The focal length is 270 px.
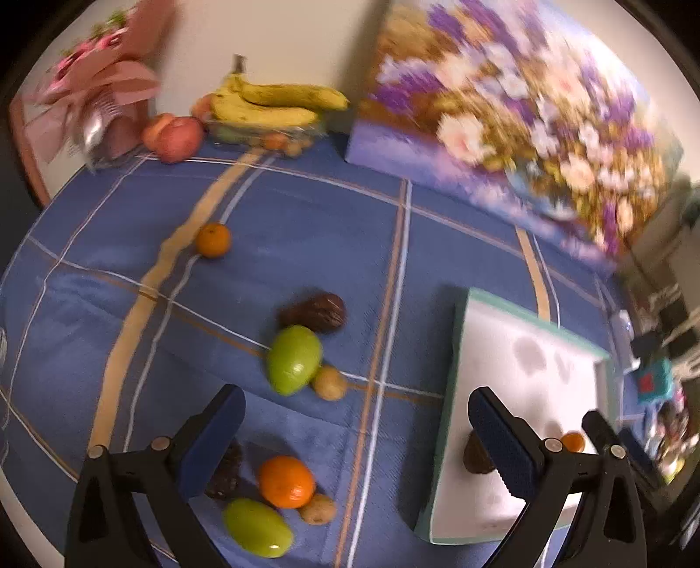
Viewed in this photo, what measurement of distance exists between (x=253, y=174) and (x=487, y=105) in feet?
1.057

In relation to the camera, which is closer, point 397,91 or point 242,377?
point 242,377

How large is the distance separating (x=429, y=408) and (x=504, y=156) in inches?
13.54

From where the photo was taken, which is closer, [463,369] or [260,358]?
[260,358]

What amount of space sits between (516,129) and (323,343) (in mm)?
370

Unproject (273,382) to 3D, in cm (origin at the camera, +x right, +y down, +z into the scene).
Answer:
(-5.6, 5.3, 17.7)

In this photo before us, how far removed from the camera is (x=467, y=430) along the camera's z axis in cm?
20.2

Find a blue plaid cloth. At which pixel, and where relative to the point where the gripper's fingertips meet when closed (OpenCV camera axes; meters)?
(306, 219), offset (-0.050, -0.129, 0.144)

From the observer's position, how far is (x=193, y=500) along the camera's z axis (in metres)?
0.134

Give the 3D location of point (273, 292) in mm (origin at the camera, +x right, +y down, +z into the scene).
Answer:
(-70, -12, 228)

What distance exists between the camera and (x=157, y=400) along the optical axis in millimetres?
162

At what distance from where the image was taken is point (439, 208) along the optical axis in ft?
1.098

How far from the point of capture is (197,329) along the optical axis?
19.7 centimetres

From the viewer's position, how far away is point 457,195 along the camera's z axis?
1.162 ft

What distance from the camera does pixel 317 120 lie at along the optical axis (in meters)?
0.307

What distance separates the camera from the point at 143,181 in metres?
0.263

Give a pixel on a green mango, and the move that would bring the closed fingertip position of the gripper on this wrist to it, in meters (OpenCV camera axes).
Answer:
(294, 359), offset (-0.040, 0.001, 0.046)

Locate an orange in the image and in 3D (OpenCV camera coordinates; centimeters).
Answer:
(285, 482), at (-4.3, 11.0, 13.8)

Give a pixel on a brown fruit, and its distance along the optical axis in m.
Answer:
[316,313], 0.203 m

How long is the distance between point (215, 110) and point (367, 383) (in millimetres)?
407
